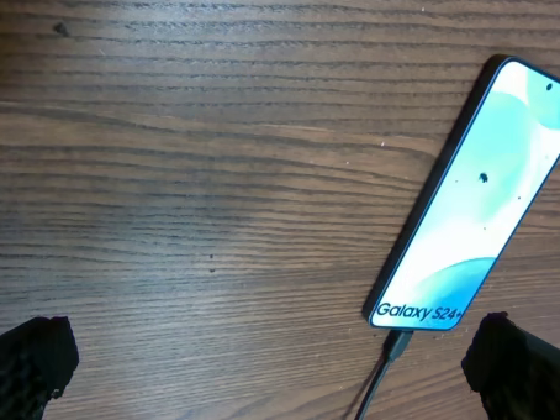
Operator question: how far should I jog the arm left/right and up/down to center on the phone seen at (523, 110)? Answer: 134 mm to the right, then 25 mm up
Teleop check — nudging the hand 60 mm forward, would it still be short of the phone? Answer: Yep
